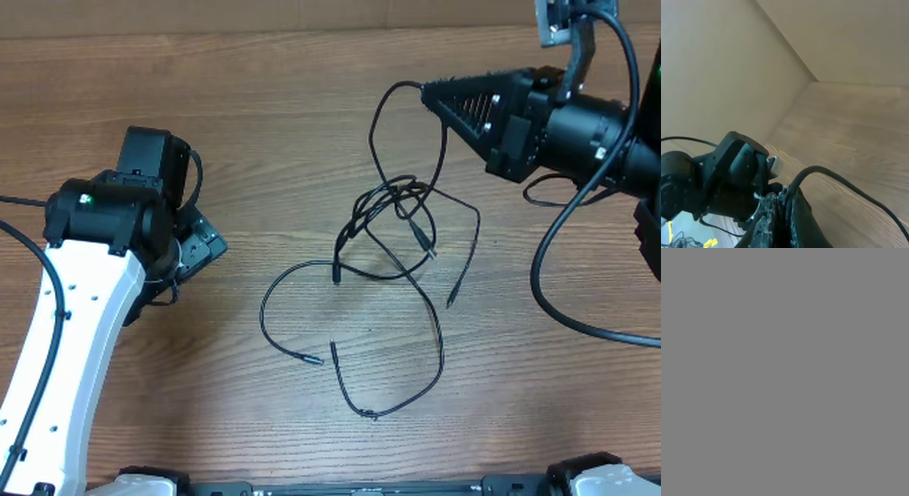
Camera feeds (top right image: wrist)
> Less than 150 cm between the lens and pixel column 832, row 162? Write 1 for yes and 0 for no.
1
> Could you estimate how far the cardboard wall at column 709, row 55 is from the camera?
About 89 cm.
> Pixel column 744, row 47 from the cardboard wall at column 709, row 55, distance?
About 15 cm.
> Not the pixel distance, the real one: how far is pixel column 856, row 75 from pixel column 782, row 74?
About 36 cm.
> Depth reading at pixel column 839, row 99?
About 89 cm.
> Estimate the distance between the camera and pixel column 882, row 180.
About 57 cm.
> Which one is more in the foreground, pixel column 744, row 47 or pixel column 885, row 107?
Pixel column 885, row 107.
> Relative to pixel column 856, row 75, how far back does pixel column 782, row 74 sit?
About 22 cm.
